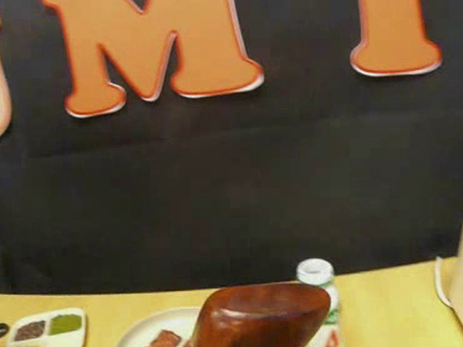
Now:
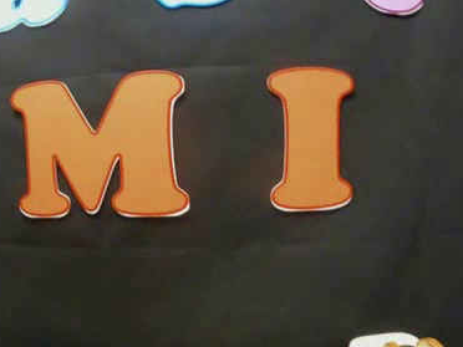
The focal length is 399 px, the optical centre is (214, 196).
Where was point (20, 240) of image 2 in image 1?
[72, 147]
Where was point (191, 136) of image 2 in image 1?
[252, 3]
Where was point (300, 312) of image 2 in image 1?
[396, 197]
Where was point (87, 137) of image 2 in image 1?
[135, 18]
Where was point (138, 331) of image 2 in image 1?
[219, 233]
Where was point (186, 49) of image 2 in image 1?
out of view
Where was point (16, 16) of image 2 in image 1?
out of view
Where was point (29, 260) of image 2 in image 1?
[86, 169]
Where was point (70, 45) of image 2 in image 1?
out of view
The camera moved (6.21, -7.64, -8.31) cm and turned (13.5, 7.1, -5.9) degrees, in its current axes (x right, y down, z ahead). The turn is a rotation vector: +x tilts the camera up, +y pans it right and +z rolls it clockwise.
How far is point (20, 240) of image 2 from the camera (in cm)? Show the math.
Same point in image 1: (72, 147)
Lens distortion: too large to triangulate
Depth by eye ≈ 79.2 cm
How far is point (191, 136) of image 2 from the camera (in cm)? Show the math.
Same point in image 1: (252, 3)
Lens distortion: too large to triangulate
Depth by eye ≈ 74.7 cm
